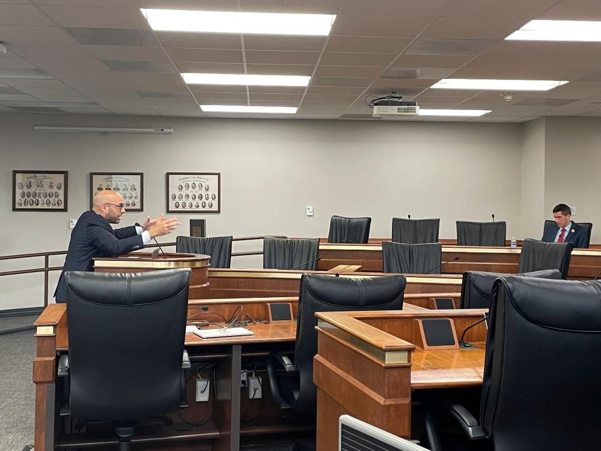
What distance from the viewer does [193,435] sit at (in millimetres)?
3359

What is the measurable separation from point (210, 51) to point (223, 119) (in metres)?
3.93

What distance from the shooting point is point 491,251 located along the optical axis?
6.97 metres

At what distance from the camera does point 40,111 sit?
8484 millimetres

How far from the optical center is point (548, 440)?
6.07 feet

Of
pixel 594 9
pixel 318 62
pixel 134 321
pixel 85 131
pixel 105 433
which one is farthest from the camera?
pixel 85 131

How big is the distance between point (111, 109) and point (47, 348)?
605cm

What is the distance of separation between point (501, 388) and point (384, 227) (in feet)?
24.8

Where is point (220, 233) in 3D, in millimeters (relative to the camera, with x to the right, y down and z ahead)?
(-1209, 122, 9133)

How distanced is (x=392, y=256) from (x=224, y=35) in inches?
99.5

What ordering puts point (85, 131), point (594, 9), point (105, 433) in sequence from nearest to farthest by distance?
point (105, 433)
point (594, 9)
point (85, 131)

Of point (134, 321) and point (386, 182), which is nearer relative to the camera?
point (134, 321)

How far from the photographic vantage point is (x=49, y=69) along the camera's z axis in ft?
19.3

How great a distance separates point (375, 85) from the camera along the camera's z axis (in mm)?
6523

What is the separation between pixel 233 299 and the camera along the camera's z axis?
3713mm

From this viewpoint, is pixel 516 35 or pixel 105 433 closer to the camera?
pixel 105 433

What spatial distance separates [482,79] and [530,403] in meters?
5.04

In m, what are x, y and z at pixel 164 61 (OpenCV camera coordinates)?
(-1.25, -1.50, 5.57)

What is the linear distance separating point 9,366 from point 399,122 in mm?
6375

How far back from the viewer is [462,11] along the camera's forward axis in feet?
13.6

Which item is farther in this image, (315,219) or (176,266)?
(315,219)

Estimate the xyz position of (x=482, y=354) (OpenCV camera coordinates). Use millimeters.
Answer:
(781, 556, 2609)

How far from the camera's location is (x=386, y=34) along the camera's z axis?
464cm
